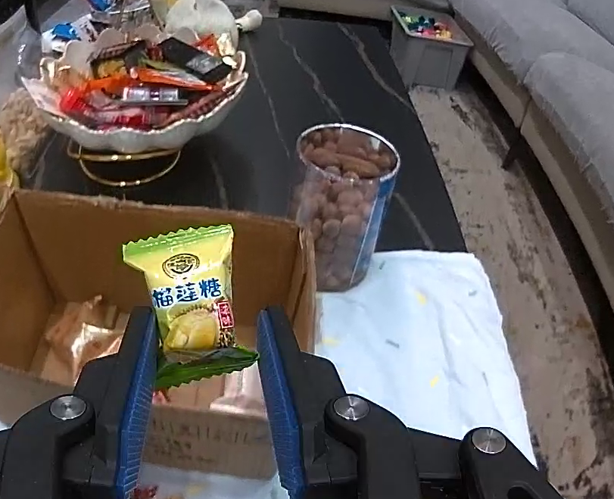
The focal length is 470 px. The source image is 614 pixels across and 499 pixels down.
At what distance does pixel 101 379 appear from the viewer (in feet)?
0.280

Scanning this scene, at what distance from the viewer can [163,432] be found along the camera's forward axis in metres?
0.256

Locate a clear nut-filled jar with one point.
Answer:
(344, 202)

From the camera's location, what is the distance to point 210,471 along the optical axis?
1.076ft

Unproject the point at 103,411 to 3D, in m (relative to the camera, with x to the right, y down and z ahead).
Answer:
(-0.036, 0.031, 0.077)

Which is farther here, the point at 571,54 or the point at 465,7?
the point at 465,7

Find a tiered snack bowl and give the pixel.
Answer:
[137,95]

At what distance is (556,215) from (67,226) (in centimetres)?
131.2

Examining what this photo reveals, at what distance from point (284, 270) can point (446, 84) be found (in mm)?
1538

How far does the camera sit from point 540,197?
129.8 cm

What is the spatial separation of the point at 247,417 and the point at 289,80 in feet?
2.173

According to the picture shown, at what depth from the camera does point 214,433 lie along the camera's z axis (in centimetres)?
24.8

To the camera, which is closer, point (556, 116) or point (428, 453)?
point (428, 453)

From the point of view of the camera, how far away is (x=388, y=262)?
0.510m

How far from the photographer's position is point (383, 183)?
1.291 feet

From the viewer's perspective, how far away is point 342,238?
42.9cm

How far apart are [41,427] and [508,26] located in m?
1.518

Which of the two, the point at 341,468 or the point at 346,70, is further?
the point at 346,70

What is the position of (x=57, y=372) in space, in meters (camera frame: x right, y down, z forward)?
(-0.210, 0.114, 0.357)
